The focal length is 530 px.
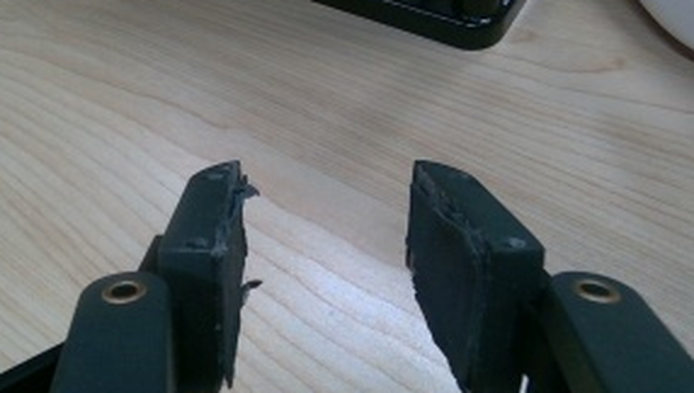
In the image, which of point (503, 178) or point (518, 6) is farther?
point (518, 6)

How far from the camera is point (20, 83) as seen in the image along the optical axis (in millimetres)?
238

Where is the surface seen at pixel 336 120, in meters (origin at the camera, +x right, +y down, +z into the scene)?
(-0.005, -0.030, 0.207)

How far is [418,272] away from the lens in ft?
0.332

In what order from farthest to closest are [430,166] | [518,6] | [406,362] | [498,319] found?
[518,6] → [406,362] → [430,166] → [498,319]

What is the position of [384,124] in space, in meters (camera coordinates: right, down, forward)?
(0.014, -0.027, 0.203)

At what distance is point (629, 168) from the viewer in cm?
18.5

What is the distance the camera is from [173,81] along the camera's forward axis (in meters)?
0.227

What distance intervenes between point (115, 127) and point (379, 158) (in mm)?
115

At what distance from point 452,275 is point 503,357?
1.4cm

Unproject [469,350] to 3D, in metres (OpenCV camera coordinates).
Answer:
(0.018, 0.022, 0.080)

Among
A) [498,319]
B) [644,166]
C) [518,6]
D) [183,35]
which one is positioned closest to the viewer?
[498,319]

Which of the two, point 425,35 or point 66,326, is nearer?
point 66,326

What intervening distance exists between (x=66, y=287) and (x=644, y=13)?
0.244m

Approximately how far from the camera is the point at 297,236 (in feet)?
0.604

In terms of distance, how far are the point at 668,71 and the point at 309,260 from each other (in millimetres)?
147

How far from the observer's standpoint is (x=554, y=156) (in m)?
0.190

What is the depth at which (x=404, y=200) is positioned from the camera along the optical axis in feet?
0.614

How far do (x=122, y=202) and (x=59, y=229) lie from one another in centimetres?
2.7

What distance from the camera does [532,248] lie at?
0.076m

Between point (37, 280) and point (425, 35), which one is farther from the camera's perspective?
point (425, 35)

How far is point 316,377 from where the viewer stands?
0.527 ft

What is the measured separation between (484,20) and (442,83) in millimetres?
29
